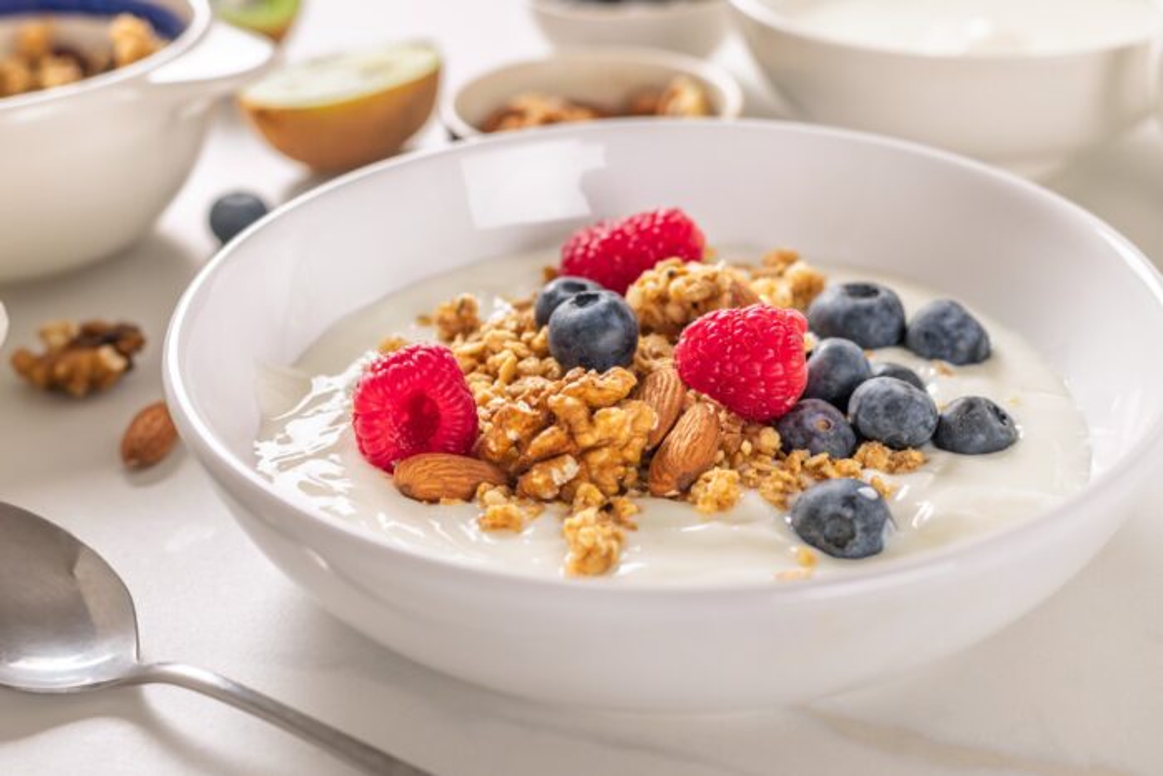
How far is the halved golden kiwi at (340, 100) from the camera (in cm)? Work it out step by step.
Endpoints: (242, 111), (442, 57)
Physical size ≈ 5.4 cm
Apparent size = √((442 − 242)² + (111 − 57)²) = 207 px
Focal length ≈ 2100 px
Depth = focal length × physical size ÷ apparent size = 2100 × 5.4 ÷ 207 = 54.8 cm
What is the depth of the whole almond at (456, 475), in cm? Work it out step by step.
Endpoints: (391, 477), (506, 477)
Physical size ≈ 2.1 cm
Apparent size = 506 − 391 = 115 px
Depth = focal length × physical size ÷ apparent size = 2100 × 2.1 ÷ 115 = 38.3 cm
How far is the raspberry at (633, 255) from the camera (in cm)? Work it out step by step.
Endpoints: (564, 275), (699, 227)
Physical size ≈ 3.0 cm
Apparent size = √((699 − 564)² + (275 − 227)²) = 143 px
Depth = focal length × physical size ÷ apparent size = 2100 × 3.0 ÷ 143 = 44.1 cm
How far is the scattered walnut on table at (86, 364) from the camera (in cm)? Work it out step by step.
Endpoints: (13, 351), (142, 350)
Physical size ≈ 2.8 cm
Apparent size = √((142 − 13)² + (351 − 350)²) = 129 px
Depth = focal length × physical size ÷ apparent size = 2100 × 2.8 ÷ 129 = 45.6 cm
